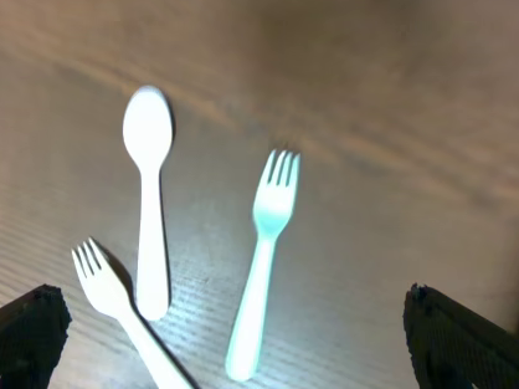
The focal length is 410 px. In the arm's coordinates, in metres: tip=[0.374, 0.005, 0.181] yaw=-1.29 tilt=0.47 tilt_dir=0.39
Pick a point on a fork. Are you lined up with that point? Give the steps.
Fork: pixel (273, 203)
Where the gripper would land: (244, 217)
Error right in the image ≈ 0.020 m
Error up in the image ≈ 0.010 m
Image right, in the arm's axes = (cos(yaw), sin(yaw)) = (cos(-1.29), sin(-1.29)) = (0.277, -0.961)
Image up, in the arm's axes = (-sin(yaw), cos(yaw)) = (0.961, 0.277)
Move = error right * image right + error up * image up = 0.020 * (0.277, -0.961) + 0.010 * (0.961, 0.277) = (0.015, -0.016) m
Goal = tip + move = (0.374, 0.005) + (0.015, -0.016) = (0.389, -0.011) m
Distance to move = sqrt(0.015^2 + (-0.016)^2) = 0.022 m
Lined up (within 0.02 m)? 0.022 >= 0.02, so no
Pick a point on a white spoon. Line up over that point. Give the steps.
White spoon: pixel (147, 117)
Where the gripper would land: (244, 217)
Error right in the image ≈ -0.068 m
Error up in the image ≈ 0.067 m
Image right, in the arm's axes = (cos(yaw), sin(yaw)) = (cos(-1.29), sin(-1.29)) = (0.277, -0.961)
Image up, in the arm's axes = (-sin(yaw), cos(yaw)) = (0.961, 0.277)
Move = error right * image right + error up * image up = -0.068 * (0.277, -0.961) + 0.067 * (0.961, 0.277) = (0.046, 0.084) m
Goal = tip + move = (0.374, 0.005) + (0.046, 0.084) = (0.420, 0.089) m
Distance to move = sqrt(0.046^2 + 0.084^2) = 0.096 m
Already lined up (within 0.02 m)? 0.096 >= 0.02, so no
